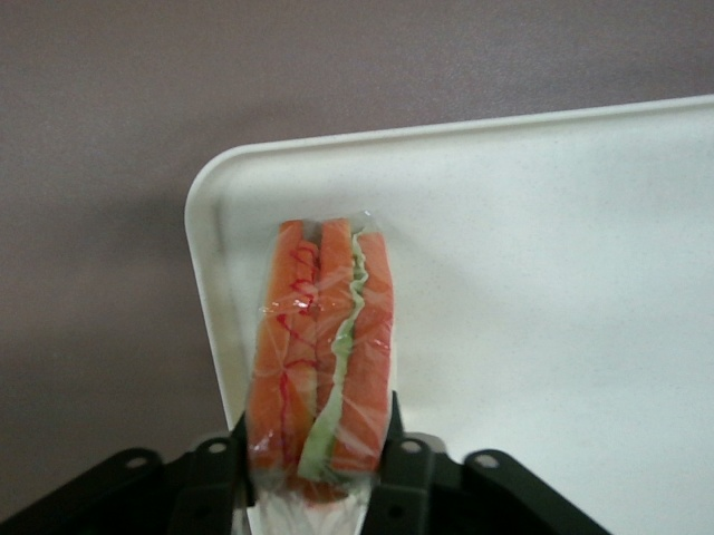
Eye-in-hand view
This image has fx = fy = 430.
Q1. farther from camera: the smooth matt tray at (536, 289) or the sandwich at (324, 361)? Format: JSON
A1. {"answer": "smooth matt tray"}

Q2. Quick sanity check: point (105, 298) more than 0.5 metres out from the camera? Format: JSON
A2. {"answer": false}

Q3. Estimate depth: point (238, 405). Report lengths in m. Format: JSON
A3. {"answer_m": 0.221}

Q4. Distance of point (347, 174) from the lens (m)? Format: JSON
A4. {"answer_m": 0.194}

Q5. Please compute the straight-line distance between the smooth matt tray at (536, 289) and the sandwich at (324, 361). Report lengths in m. Format: JSON
A5. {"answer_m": 0.118}

Q6. Report the depth value at point (146, 275). Report lengths in m. Format: JSON
A6. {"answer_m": 0.213}

